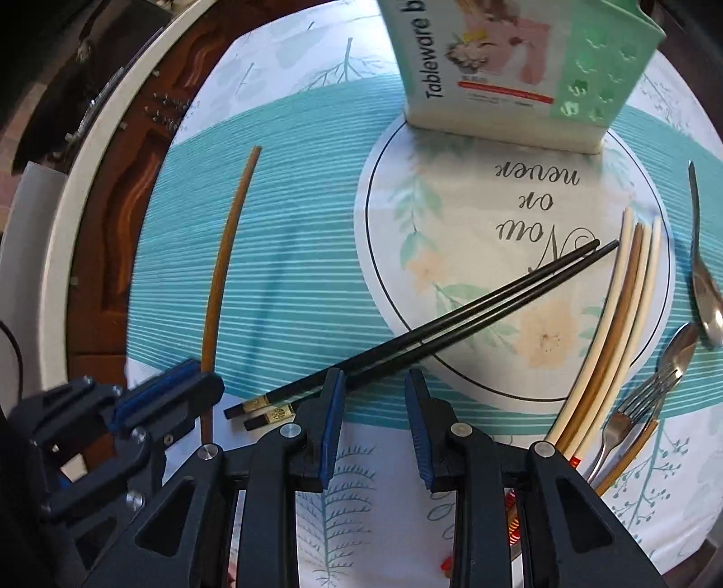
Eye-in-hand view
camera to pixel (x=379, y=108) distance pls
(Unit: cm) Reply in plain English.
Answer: Pixel (x=379, y=108) sits 14.8 centimeters from the camera.
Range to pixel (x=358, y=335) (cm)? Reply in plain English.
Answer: Pixel (x=358, y=335) lies at roughly 14.0 centimeters from the camera.
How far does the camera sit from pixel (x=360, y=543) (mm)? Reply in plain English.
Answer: The depth of pixel (x=360, y=543) is 129 millimeters.
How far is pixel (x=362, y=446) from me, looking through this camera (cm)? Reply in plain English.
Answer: The z-distance from the camera to pixel (x=362, y=446) is 13.4 centimeters.
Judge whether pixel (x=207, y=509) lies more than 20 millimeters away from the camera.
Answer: Yes
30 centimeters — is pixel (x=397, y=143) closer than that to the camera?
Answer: Yes
